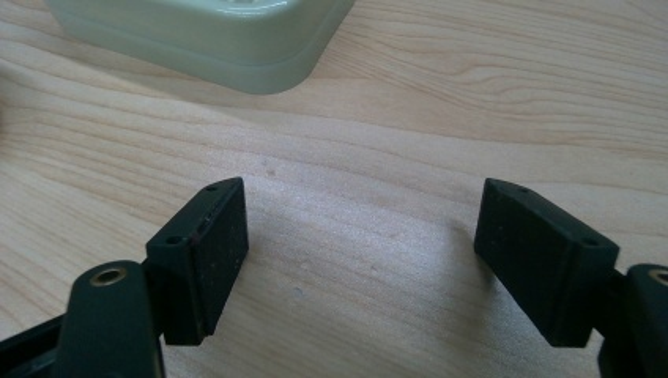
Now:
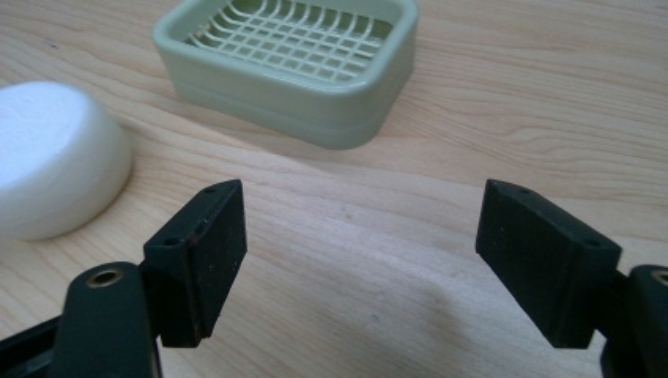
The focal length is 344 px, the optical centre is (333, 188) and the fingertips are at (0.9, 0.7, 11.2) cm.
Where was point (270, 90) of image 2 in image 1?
[169, 17]
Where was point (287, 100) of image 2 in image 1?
[193, 29]
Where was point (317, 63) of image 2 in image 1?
out of view
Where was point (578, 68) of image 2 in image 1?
[538, 1]
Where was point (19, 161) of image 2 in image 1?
out of view
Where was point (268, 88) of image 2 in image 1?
[167, 15]
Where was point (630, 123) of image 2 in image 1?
[591, 61]
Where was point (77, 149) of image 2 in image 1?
out of view
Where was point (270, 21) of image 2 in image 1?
out of view
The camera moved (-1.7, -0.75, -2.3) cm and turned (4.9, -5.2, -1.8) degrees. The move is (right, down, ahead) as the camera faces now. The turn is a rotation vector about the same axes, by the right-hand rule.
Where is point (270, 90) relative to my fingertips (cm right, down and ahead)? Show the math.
Same point in image 1: (169, 17)
Lens distortion: small
With the camera's turn undone = (169, 17) rotated by (-4.9, 5.2, 1.8) degrees = (216, 53)
Parallax in x = 216 - 270 = -54 px
Pixels from centre = 216 - 333 = -117 px
Depth = (focal length * move right - pixels from centre * move ahead) / parallax = (344 * (-1.7) - (-117) * (-2.3)) / (-54) = (-584.8 - 269.1) / (-54) = -853.9 / (-54) = 15.8 cm
Right of the camera = (x - centre x) * depth / focal length = (270 - 333) * 15.8 / 344 = -2.9 cm
Down from the camera = (y - centre y) * depth / focal length = (90 - 188) * 15.8 / 344 = -4.5 cm
Offset = (right, down, depth) - fingertips = (-2.9, -4.5, 15.8) - (0.9, 0.7, 11.2) = (-3.8, -5.2, 4.6) cm
Would closing now pinch that exact spot? no
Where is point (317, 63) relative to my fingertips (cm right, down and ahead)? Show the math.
Same point in image 1: out of view, so can't triangulate
Estimated depth ~ 17.1 cm
Right of the camera = (x - centre x) * depth / focal length = (317 - 333) * 17.1 / 344 = -0.8 cm
Down from the camera = (y - centre y) * depth / focal length = (63 - 188) * 17.1 / 344 = -6.2 cm
Offset = (right, down, depth) - fingertips = (-0.8, -6.2, 17.1) - (0.9, 0.7, 11.2) = (-1.7, -6.9, 5.9) cm
Would closing now pinch that exact spot? no
